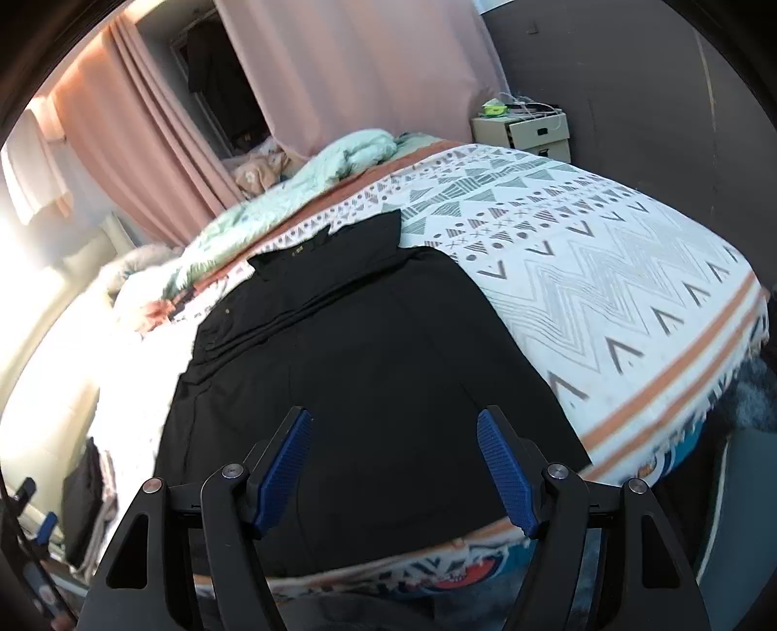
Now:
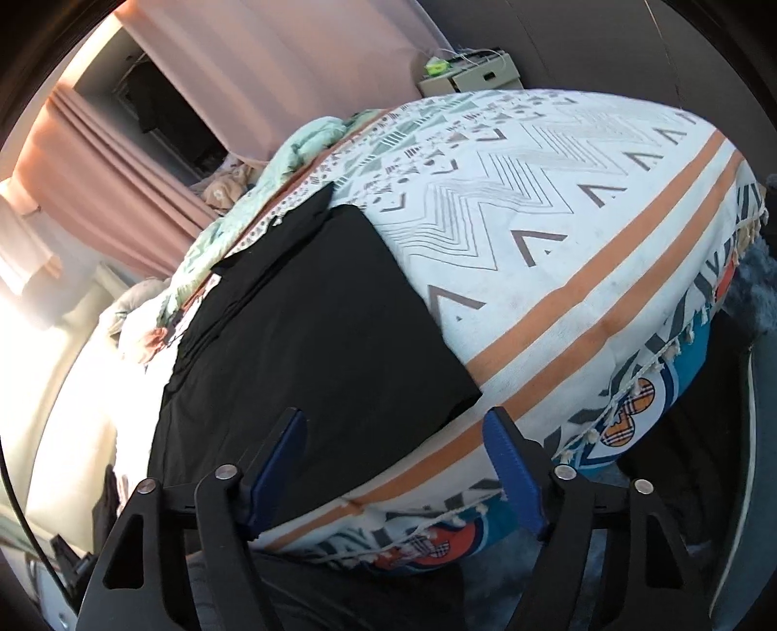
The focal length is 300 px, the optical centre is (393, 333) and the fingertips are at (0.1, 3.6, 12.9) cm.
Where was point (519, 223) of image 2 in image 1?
[611, 332]
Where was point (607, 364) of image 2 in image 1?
[648, 448]
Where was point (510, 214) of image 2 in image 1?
[604, 321]
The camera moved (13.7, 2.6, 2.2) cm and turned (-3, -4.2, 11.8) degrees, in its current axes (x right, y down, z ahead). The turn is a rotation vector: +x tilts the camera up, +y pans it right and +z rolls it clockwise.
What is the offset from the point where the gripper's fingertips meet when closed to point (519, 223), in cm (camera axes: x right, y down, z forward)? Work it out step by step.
In image 1: (611, 332)
Lens distortion: too large to triangulate
Depth by eye ≈ 20.7 cm
Right of the camera ≈ 9.9 cm
Down from the camera ≈ -8.6 cm
From the fingertips = (right, down, depth) − fingertips = (9.9, -8.6, 20.7) − (0.1, 3.6, 12.9) = (9.8, -12.2, 7.8) cm
Is that point where the fingertips would close? no
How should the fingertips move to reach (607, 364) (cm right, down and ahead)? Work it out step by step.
In image 1: (648, 448)
Lens distortion: too large to triangulate
Depth by eye ≈ 14.4 cm
Right of the camera ≈ 12.7 cm
Down from the camera ≈ 1.9 cm
From the fingertips = (right, down, depth) − fingertips = (12.7, 1.9, 14.4) − (0.1, 3.6, 12.9) = (12.6, -1.7, 1.5) cm
Is that point where the fingertips would close? no
